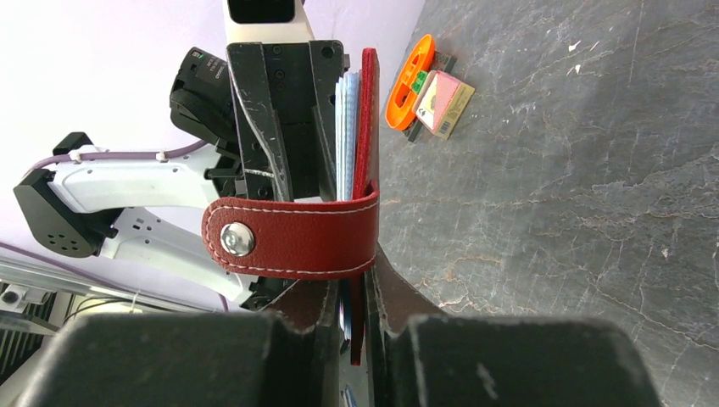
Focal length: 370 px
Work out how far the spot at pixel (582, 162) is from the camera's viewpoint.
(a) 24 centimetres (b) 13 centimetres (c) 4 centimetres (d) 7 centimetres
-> a
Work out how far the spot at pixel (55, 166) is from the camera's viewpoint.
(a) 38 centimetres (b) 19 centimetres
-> a
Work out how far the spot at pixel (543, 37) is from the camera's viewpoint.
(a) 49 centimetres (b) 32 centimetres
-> b
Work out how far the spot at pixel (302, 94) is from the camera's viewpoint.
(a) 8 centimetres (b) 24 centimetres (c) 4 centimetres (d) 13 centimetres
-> b
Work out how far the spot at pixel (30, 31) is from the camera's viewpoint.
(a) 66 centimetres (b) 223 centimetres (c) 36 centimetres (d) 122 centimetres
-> a
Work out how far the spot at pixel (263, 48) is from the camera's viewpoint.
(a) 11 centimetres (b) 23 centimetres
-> b
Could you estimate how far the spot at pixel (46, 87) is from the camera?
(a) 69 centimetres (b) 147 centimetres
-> a
